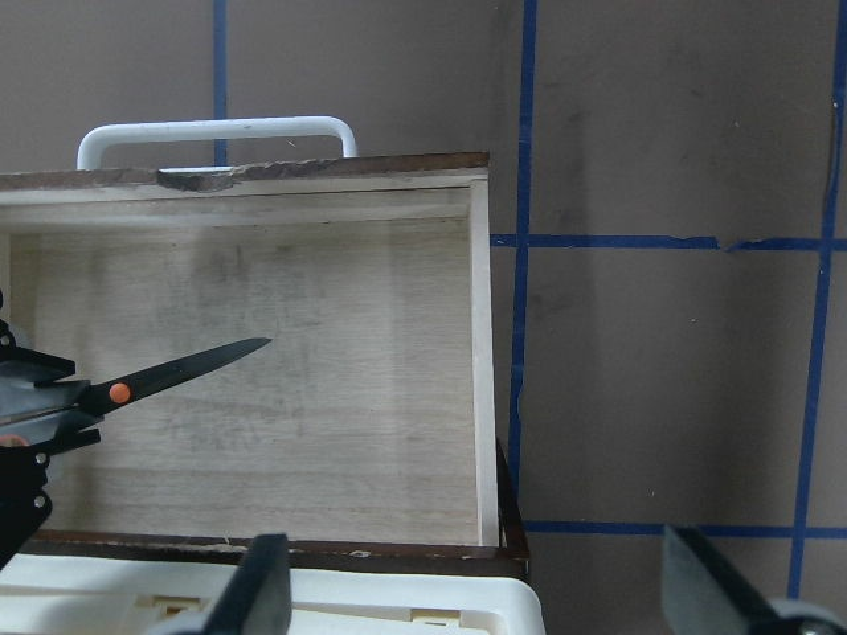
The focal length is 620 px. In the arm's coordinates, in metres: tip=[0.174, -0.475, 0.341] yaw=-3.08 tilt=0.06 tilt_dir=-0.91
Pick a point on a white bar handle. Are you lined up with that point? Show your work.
White bar handle: at (101, 138)
Going straight down, the gripper lands at: (461, 393)
Offset right in the image ≈ -0.207 m
Offset up in the image ≈ 0.158 m
Image right, in the arm's axes = (cos(yaw), sin(yaw)) = (cos(-3.08), sin(-3.08)) = (-0.998, -0.062)
Image up, in the arm's axes = (-sin(yaw), cos(yaw)) = (0.062, -0.998)
Move = offset right × image right + offset up × image up = -0.207 × (-0.998, -0.062) + 0.158 × (0.062, -0.998) = (0.216, -0.145) m
Goal = tip + move = (0.174, -0.475) + (0.216, -0.145) = (0.390, -0.620) m
Length of the move = √(0.216² + (-0.145)²) = 0.260 m
Lined up (within 0.02 m)? 0.260 ≥ 0.02, so no
